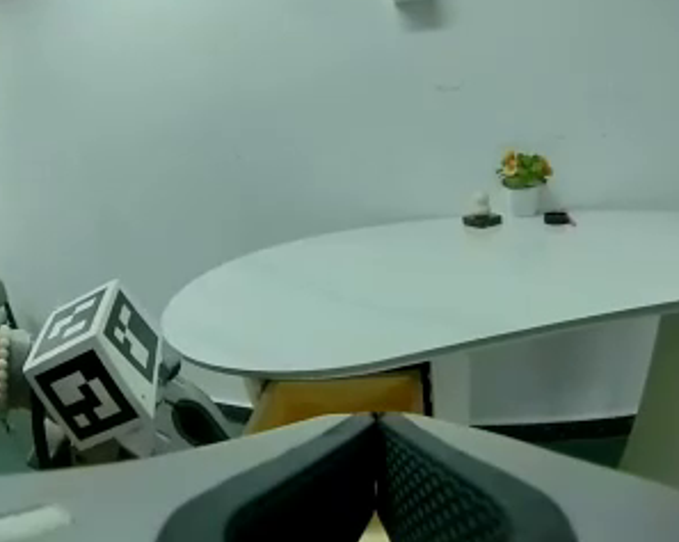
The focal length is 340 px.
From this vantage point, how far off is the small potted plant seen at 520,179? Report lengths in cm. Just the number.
67.2
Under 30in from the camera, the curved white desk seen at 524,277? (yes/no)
yes
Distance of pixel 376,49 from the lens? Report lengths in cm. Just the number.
73.2
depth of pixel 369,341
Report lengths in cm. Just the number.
33.5
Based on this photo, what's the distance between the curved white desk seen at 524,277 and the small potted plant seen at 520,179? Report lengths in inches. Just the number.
14.6
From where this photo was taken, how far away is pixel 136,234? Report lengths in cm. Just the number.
116.1
